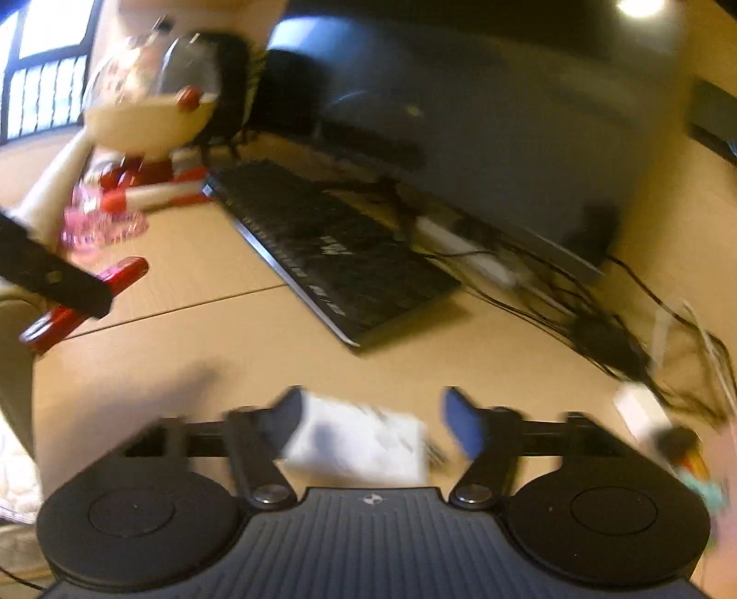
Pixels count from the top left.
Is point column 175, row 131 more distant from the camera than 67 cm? nope
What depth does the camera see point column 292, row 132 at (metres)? Roughly 0.534 m from the viewpoint.
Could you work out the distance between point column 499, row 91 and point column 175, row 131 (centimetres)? Looks like 40.7 cm.
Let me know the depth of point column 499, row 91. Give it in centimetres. Roughly 29.3 cm from the viewpoint.
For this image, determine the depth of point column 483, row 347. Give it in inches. That's 12.4 in.
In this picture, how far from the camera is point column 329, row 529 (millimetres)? Roughly 48 mm.
